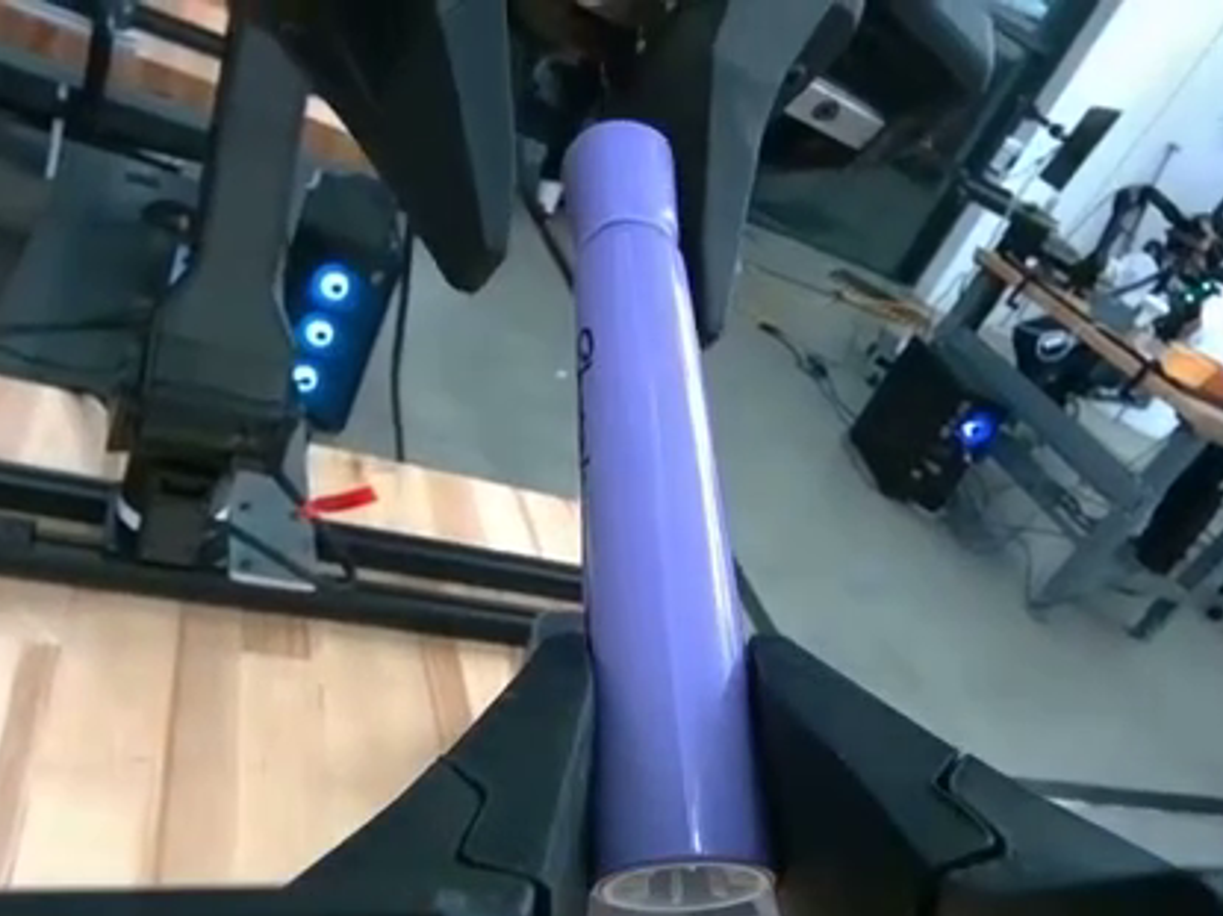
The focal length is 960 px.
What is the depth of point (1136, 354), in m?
3.03
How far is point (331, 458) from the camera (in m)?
0.71
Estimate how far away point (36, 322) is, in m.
1.79
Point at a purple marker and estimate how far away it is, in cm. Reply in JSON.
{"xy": [676, 784], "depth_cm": 8.9}
